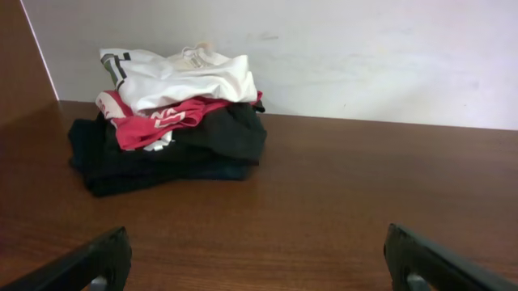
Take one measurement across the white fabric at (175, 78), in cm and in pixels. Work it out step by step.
Real span ≈ 20.4 cm
Edge pixels: (116, 82), (252, 75)
Span in pixels = √((252 − 116)² + (82 − 75)²) = 136 px
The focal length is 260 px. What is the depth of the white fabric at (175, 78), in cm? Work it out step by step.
Depth = focal length × real span ÷ span in pixels = 260 × 20.4 ÷ 136 = 39.0 cm
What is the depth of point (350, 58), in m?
0.56
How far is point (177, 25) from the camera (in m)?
0.56
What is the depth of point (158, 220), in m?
0.33
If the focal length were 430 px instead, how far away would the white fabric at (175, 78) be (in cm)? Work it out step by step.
Depth = focal length × real span ÷ span in pixels = 430 × 20.4 ÷ 136 = 64.5 cm
